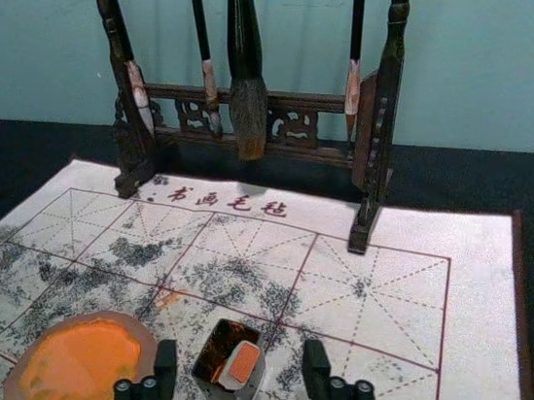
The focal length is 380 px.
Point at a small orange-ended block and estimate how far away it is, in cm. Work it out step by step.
Location: (245, 361)
Endpoints: (236, 378), (253, 344)
Span in pixels = √((253 − 236)² + (378 − 344)²) = 38 px
Actual span ≈ 1.7 cm
Distance = focal length × actual span / span in pixels = 380 × 1.7 / 38 = 17.0 cm
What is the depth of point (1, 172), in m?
0.519
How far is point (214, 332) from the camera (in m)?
0.220
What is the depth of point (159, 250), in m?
0.348
